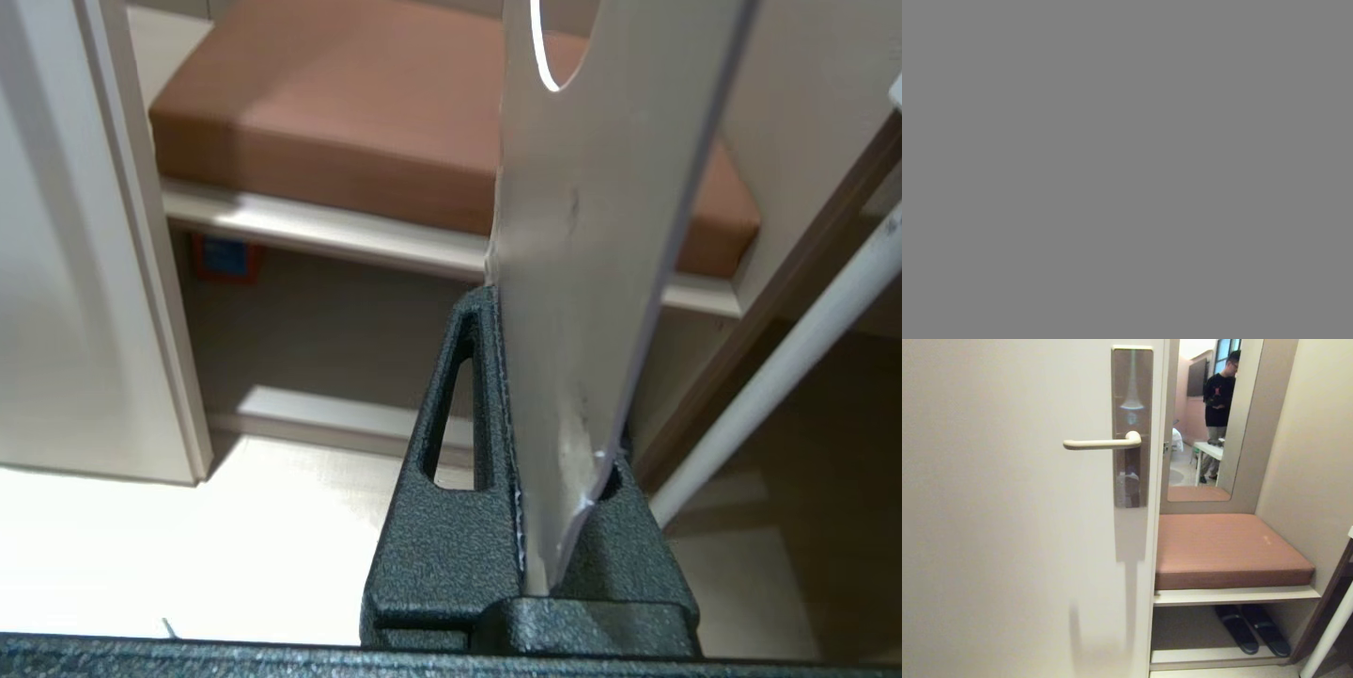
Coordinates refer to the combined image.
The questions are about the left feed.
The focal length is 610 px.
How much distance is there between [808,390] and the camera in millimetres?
1247

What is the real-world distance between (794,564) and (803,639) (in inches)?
4.66

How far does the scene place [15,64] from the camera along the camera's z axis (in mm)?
443

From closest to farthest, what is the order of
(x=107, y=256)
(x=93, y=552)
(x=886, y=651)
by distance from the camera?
(x=107, y=256), (x=93, y=552), (x=886, y=651)

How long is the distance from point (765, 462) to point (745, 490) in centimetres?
8.0

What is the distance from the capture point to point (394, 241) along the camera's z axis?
68.8 centimetres

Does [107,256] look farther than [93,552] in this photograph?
No

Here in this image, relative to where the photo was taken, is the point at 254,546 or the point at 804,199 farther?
the point at 254,546

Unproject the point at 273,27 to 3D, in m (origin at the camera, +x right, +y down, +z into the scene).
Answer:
(-0.230, -0.403, 0.777)

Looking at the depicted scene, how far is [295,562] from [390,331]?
16.19 inches

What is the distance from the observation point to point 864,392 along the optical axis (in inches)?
50.17

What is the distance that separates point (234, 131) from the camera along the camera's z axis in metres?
0.636

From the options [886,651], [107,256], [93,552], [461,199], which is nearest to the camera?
[107,256]

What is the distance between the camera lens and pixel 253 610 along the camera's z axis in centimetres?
80.0

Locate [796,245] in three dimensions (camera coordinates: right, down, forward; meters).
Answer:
(0.359, -0.097, 0.631)

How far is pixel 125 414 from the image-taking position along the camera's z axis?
758mm

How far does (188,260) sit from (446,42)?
55.2 cm

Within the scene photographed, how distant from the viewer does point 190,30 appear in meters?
0.932

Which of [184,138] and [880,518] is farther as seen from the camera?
[880,518]

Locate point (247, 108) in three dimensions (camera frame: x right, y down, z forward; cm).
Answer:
(-21.7, -24.8, 64.3)

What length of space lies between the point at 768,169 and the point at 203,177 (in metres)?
0.647

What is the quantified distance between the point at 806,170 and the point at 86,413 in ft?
2.909

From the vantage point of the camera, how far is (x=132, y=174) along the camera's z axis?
0.520m
